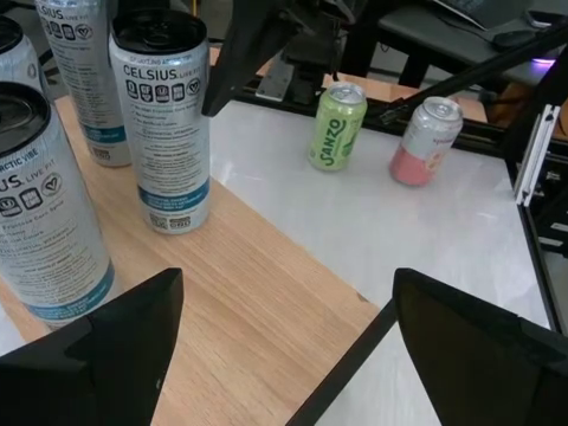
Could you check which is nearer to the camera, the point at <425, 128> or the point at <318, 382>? the point at <318, 382>
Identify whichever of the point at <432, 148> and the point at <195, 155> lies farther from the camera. the point at <432, 148>
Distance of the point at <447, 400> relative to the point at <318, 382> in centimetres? approx. 18.4 cm
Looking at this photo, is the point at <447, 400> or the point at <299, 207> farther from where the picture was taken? the point at <299, 207>
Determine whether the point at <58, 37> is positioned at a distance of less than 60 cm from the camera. yes
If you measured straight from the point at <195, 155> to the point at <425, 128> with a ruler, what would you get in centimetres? approx. 38.2 cm
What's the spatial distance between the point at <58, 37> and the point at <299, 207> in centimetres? approx. 36.8 cm
